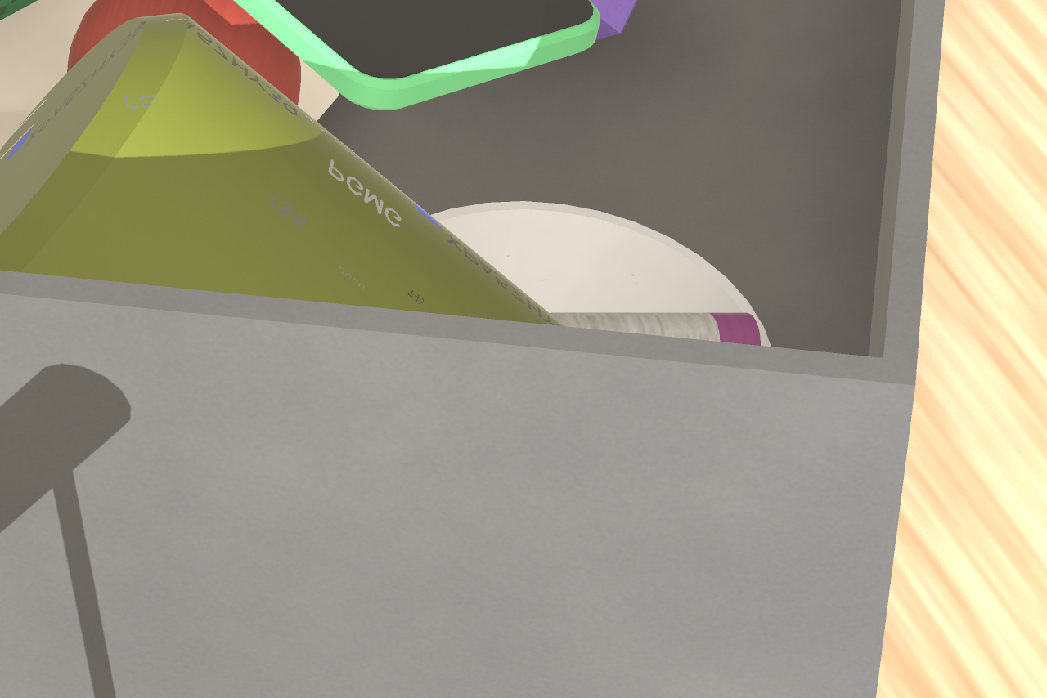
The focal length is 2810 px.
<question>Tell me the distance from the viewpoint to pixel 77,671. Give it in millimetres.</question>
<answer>~462 millimetres</answer>
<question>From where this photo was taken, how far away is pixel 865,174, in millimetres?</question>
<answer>~737 millimetres</answer>
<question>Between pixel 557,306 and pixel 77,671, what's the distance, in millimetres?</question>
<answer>~248 millimetres</answer>
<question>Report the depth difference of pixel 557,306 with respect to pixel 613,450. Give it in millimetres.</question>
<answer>~283 millimetres</answer>
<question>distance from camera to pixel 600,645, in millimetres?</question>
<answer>~436 millimetres</answer>
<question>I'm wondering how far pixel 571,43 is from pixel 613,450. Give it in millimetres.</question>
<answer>~250 millimetres</answer>
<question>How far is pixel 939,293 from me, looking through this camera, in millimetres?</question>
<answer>~710 millimetres</answer>
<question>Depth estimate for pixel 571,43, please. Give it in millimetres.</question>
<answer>~639 millimetres</answer>
